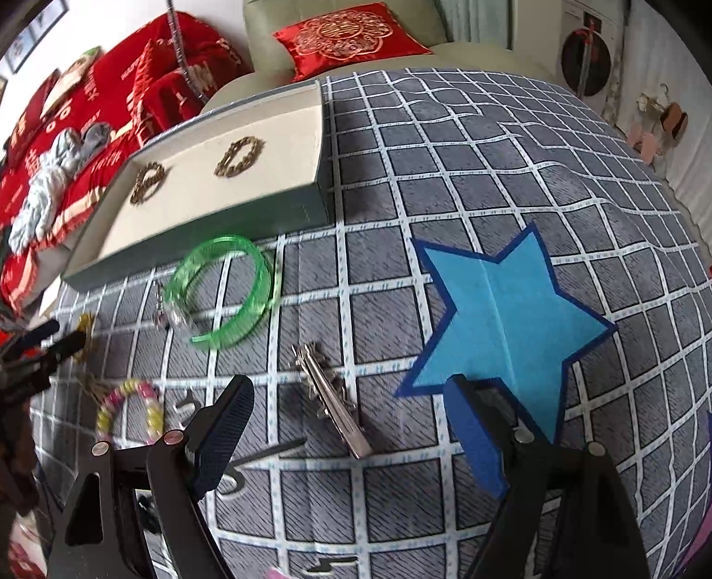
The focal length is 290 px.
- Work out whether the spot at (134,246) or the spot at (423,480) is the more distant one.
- the spot at (134,246)
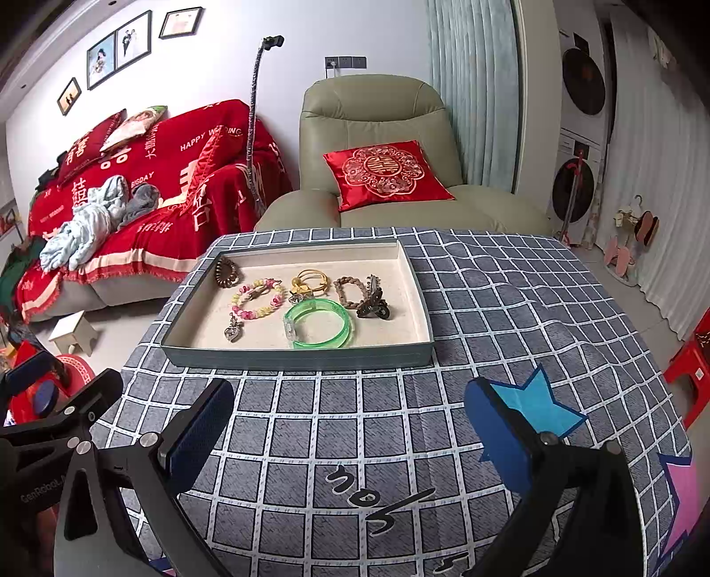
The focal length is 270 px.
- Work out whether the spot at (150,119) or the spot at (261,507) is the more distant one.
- the spot at (150,119)
